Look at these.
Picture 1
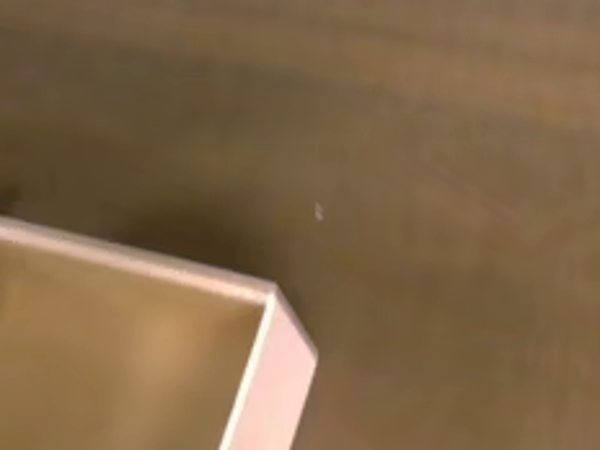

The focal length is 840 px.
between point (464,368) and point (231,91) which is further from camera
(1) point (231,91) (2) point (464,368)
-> 1
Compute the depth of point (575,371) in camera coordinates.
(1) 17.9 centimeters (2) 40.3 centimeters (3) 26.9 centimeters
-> 2
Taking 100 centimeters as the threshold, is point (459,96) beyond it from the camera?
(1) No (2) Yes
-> 1
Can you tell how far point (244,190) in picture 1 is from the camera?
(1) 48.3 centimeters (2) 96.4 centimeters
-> 1
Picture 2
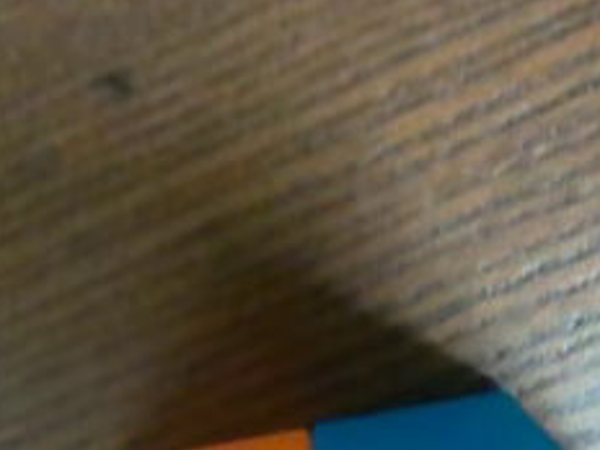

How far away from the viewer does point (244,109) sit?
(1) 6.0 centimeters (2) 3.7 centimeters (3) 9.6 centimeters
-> 3
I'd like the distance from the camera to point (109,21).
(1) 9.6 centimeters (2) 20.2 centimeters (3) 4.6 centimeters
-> 1
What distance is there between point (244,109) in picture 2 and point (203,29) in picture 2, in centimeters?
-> 1.0 centimeters
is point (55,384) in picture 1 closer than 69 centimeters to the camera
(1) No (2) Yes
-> 2
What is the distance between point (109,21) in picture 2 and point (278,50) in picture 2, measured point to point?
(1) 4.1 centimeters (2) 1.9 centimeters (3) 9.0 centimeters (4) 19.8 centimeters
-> 2
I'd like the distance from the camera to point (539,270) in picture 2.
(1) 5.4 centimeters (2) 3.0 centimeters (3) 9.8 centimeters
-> 3
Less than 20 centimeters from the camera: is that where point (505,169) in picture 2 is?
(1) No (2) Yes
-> 2
